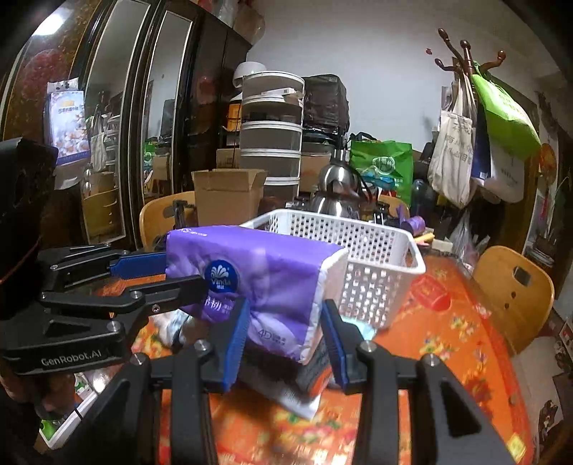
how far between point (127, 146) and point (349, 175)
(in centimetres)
A straight line from point (127, 146) to point (349, 175) would be 89.5 cm long.

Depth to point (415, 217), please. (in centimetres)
The estimated depth of point (415, 217) from the camera is 67.8 cm.

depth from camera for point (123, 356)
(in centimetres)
The distance from the camera to point (123, 356) is 6.6 cm.

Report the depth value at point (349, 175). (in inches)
Point (349, 175) lies at roughly 22.3 in from the camera.

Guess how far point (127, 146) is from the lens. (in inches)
Along the camera's viewing axis, point (127, 146) is 27.4 in out.

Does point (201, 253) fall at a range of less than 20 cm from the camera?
yes

